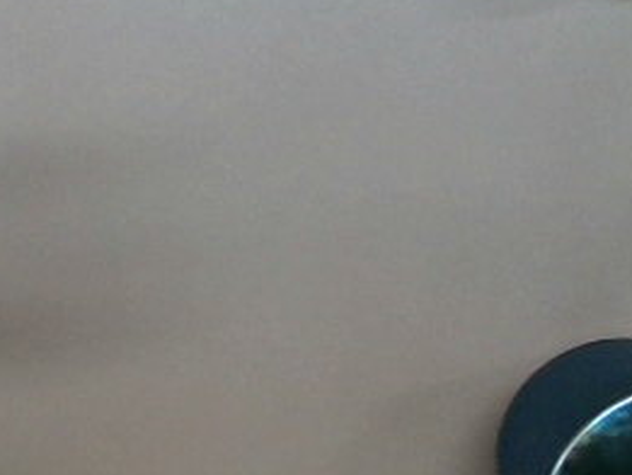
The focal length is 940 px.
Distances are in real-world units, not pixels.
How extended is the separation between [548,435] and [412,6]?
0.281 meters

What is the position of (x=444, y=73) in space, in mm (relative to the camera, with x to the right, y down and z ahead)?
(77, -102, 606)

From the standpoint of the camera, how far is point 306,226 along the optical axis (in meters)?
0.615

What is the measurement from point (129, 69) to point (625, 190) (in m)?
0.330

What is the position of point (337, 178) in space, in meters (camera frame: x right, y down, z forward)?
(0.012, -0.038, 0.610)

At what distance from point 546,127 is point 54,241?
0.321 metres

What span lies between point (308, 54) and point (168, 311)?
18.7cm

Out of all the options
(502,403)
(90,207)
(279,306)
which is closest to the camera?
(90,207)

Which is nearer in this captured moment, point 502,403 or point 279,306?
point 279,306

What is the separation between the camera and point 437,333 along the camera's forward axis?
0.649 metres

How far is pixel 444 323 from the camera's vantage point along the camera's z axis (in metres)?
0.648

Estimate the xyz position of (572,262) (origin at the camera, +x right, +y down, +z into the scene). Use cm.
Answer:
(16.5, 1.7, 65.4)

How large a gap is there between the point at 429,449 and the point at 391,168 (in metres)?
0.201

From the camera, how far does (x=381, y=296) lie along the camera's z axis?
63.6cm

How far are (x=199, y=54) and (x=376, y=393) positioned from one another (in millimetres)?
257

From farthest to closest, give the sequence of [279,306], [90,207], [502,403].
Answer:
[502,403], [279,306], [90,207]

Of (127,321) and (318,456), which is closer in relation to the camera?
(127,321)

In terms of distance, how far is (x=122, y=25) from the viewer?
562mm

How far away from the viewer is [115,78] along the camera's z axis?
56.9 centimetres

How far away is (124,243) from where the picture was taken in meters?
0.595

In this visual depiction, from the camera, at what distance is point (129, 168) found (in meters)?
0.584

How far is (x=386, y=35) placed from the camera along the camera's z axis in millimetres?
594

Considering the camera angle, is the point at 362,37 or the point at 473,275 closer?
the point at 362,37
